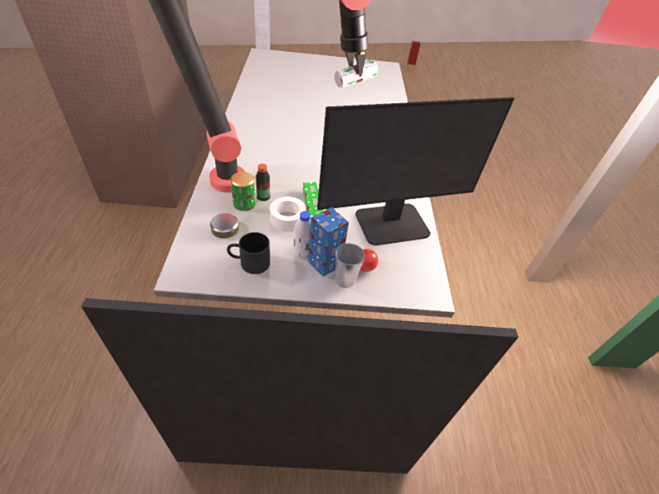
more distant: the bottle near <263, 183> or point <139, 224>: point <139, 224>
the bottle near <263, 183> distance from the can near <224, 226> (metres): 0.2
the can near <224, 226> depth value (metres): 1.2
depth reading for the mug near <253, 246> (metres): 1.2
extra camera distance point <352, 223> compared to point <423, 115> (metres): 0.3
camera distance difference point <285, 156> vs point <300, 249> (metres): 0.4
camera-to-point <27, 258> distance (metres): 2.0
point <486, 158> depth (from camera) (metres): 1.2
